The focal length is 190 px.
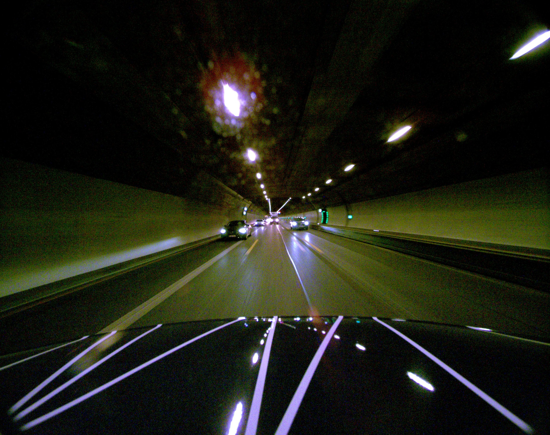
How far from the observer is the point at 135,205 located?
8244 millimetres

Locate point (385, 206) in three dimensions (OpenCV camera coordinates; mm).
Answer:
(9660, -1138, 16985)

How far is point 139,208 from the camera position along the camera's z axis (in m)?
8.55

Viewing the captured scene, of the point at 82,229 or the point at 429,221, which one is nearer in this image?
the point at 82,229

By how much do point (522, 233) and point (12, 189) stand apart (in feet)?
52.7

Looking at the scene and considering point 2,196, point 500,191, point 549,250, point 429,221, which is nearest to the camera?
point 2,196

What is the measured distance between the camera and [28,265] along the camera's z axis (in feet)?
14.9

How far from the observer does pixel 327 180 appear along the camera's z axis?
57.6 ft

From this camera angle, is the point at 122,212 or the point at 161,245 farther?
the point at 161,245

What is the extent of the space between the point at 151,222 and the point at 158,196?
1339mm

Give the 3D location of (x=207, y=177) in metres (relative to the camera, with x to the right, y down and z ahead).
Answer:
(-4.97, -3.03, 13.97)

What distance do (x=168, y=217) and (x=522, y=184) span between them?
16006mm

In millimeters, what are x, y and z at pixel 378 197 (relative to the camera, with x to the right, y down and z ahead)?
(9346, -1981, 17612)

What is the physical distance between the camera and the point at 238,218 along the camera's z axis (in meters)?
31.9

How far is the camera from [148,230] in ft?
29.7

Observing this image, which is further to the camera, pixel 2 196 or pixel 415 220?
pixel 415 220

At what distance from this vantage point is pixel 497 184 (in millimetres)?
8311

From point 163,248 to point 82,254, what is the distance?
156 inches

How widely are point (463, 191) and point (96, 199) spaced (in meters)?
15.9

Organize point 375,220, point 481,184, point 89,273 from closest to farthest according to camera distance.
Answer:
point 89,273
point 481,184
point 375,220

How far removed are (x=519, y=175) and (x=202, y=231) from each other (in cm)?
1750

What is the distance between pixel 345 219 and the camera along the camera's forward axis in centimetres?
2657

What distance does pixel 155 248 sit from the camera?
9231mm
